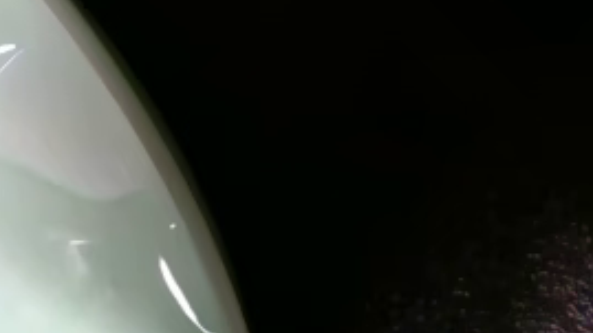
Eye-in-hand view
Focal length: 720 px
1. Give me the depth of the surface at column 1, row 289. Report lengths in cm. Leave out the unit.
9
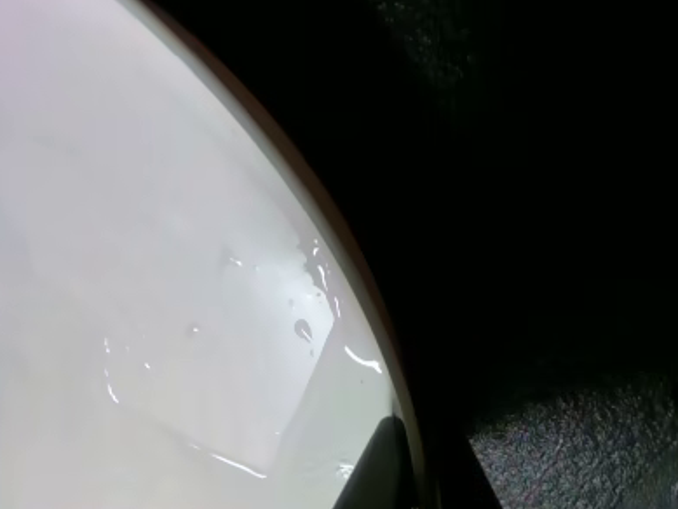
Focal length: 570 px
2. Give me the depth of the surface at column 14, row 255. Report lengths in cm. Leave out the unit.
13
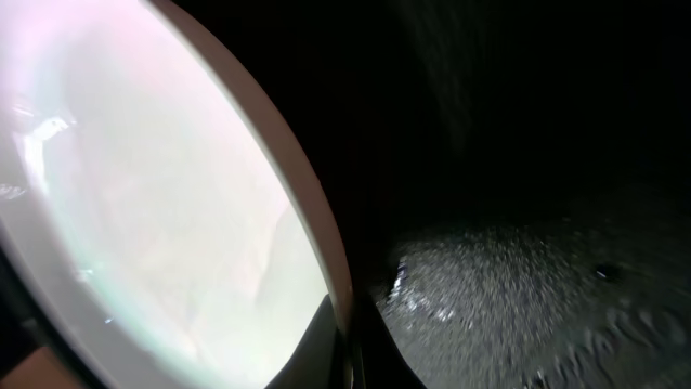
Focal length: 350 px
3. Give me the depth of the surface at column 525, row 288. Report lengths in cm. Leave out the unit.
10
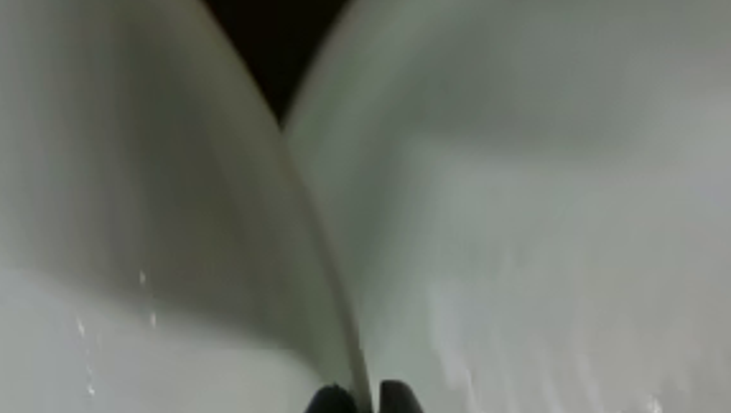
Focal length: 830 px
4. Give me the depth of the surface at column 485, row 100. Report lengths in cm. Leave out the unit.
13
